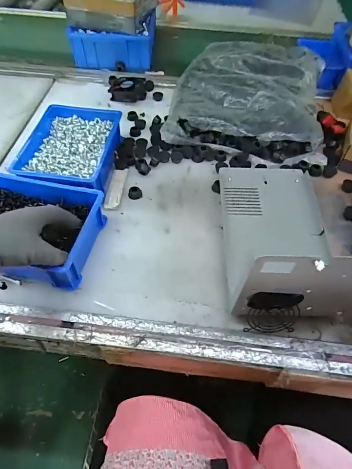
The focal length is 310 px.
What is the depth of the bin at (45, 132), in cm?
57.6
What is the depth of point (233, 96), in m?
0.63
